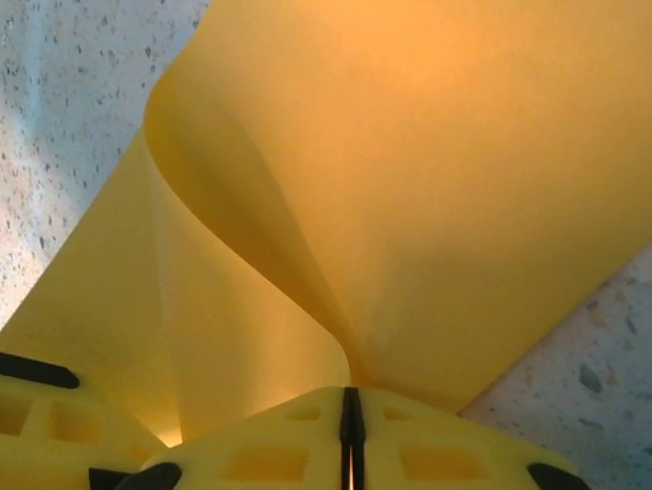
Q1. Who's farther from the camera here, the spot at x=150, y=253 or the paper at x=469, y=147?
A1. the spot at x=150, y=253

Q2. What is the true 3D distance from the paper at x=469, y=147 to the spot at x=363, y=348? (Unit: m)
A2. 0.04 meters

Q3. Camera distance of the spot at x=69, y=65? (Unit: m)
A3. Somewhere near 0.15 meters.

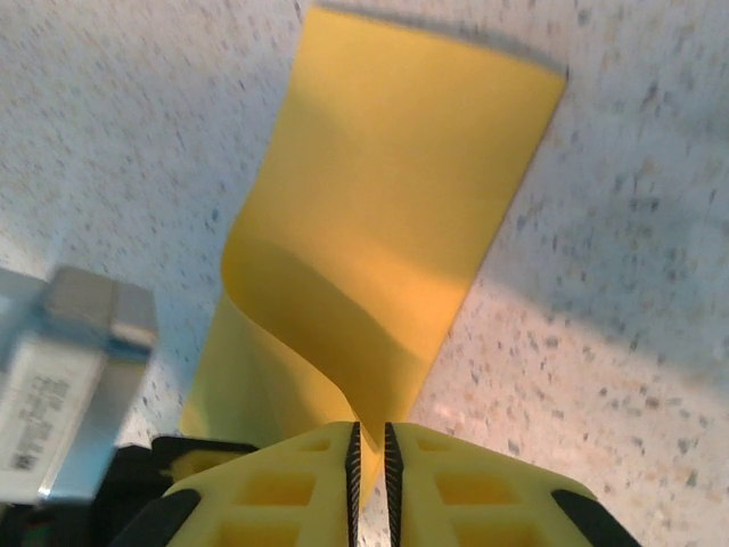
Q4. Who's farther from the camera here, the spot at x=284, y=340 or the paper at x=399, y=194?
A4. the spot at x=284, y=340

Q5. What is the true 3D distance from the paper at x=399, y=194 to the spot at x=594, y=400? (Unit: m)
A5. 0.09 meters

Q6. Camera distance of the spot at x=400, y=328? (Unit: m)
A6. Somewhere near 0.15 meters.

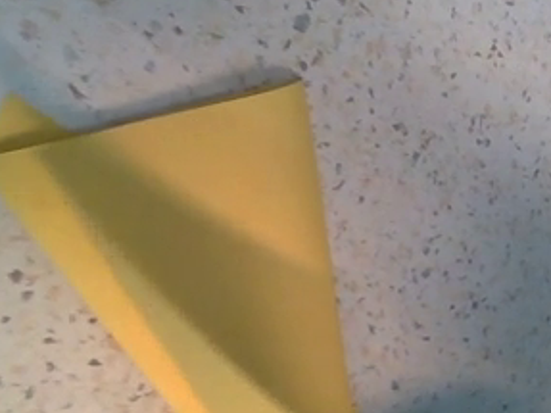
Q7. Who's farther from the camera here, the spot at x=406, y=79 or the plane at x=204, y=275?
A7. the spot at x=406, y=79

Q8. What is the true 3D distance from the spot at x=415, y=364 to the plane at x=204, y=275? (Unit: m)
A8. 0.09 meters

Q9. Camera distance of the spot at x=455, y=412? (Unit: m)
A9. Somewhere near 0.24 meters.

